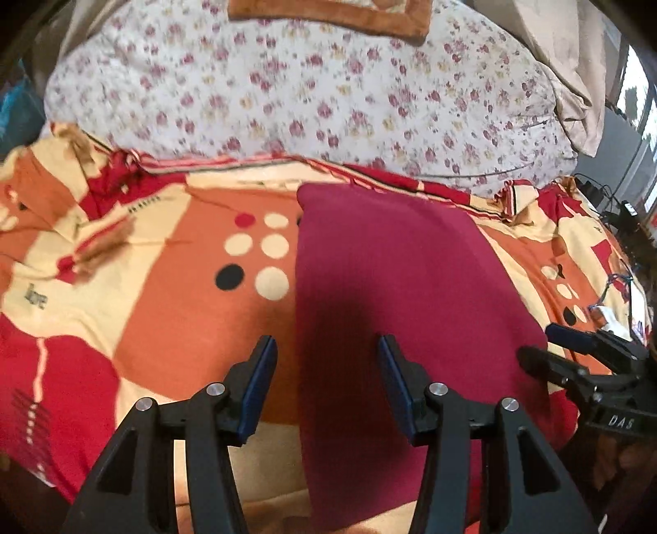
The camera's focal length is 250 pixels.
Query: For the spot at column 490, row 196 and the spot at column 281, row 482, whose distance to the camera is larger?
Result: the spot at column 490, row 196
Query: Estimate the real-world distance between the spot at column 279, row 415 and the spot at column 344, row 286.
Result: 10 centimetres
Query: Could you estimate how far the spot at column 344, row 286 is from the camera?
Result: 15 centimetres
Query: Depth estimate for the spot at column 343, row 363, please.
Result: 12 centimetres
